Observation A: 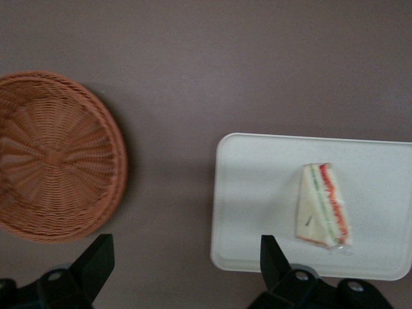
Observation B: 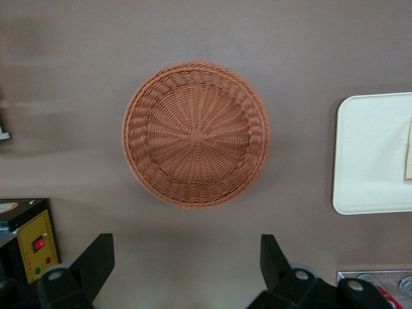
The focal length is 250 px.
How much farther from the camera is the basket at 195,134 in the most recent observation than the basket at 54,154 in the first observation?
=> 7.6 centimetres
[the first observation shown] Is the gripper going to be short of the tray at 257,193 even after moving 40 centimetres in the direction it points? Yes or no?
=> no
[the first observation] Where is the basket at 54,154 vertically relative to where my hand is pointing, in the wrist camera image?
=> up: 0.9 centimetres
